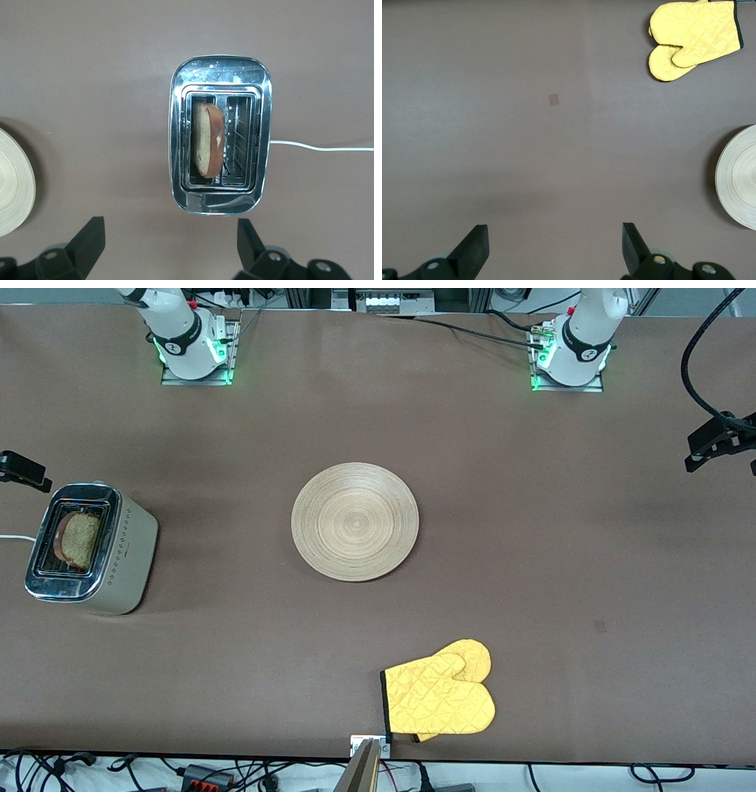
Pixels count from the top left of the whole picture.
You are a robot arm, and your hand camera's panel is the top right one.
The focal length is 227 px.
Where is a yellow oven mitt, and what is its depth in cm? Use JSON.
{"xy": [692, 37], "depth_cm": 58.0}
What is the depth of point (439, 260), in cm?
10.9
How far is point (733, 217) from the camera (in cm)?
60.0
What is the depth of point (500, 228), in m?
0.628
